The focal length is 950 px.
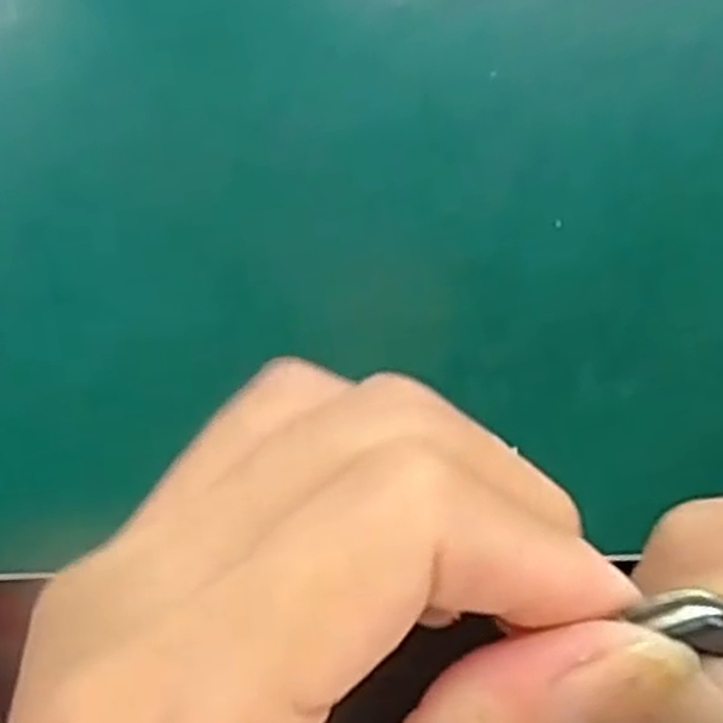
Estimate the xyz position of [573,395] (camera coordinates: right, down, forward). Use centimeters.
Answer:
(4.6, 0.8, 21.6)

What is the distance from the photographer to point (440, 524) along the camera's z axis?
109mm

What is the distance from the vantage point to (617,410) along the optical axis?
215 mm

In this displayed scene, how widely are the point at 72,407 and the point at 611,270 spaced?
0.409ft

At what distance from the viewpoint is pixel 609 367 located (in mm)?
216

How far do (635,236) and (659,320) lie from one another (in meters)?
0.019

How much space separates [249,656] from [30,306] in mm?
144

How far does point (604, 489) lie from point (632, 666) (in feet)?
0.311

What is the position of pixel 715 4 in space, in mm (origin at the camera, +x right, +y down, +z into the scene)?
(74, -74, 219)

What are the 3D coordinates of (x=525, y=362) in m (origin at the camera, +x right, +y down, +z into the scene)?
(0.036, 0.001, 0.217)

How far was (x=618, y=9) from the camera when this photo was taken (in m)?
0.220

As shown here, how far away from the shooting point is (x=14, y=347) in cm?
21.8

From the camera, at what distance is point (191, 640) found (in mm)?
101

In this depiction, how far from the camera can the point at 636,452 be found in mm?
213

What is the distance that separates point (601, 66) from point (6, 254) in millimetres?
140

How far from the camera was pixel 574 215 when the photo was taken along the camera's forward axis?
0.218 m

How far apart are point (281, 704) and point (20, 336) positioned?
5.72 inches

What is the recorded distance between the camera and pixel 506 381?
216 millimetres
